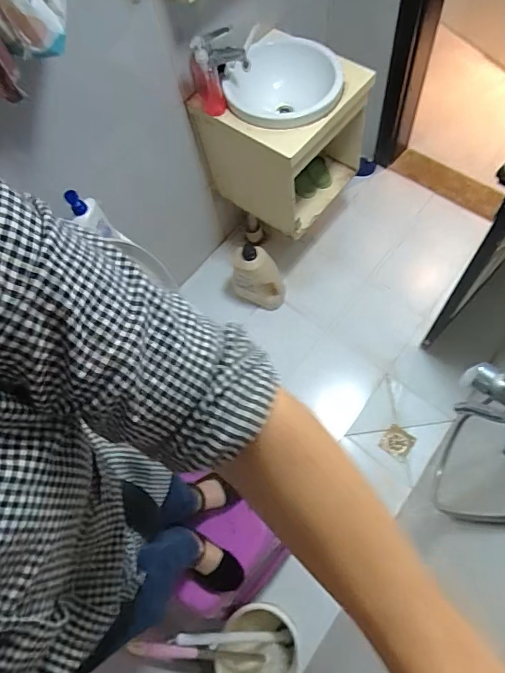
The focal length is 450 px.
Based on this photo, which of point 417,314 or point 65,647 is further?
point 417,314

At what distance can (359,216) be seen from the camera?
6.663 feet

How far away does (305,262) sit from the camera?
2.004 metres

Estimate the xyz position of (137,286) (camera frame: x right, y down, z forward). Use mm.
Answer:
(-60, -27, 239)

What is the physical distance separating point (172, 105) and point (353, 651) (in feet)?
5.403

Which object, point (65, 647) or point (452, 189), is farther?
point (452, 189)

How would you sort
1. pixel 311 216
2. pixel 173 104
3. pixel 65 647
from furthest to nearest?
1. pixel 311 216
2. pixel 173 104
3. pixel 65 647

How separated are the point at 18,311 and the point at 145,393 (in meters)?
0.072

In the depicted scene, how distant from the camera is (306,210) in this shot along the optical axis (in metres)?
1.707

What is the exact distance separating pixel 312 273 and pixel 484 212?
926mm

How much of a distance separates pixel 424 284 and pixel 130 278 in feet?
5.980

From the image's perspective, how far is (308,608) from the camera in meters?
1.398

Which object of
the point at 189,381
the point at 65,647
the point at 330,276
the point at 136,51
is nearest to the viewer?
the point at 189,381

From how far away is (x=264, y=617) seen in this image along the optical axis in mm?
1424

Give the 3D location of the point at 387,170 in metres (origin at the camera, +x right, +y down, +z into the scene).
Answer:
(0.661, -0.815, 2.082)

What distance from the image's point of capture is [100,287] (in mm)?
223

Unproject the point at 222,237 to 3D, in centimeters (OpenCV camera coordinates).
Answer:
(-12.4, -42.7, 190.2)

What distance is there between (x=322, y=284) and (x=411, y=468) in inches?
32.41

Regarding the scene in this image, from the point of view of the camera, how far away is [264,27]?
1.281m

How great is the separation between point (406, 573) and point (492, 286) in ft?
6.876

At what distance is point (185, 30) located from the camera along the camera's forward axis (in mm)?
1023

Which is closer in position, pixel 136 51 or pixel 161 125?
pixel 136 51

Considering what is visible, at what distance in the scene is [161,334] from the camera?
0.241 metres
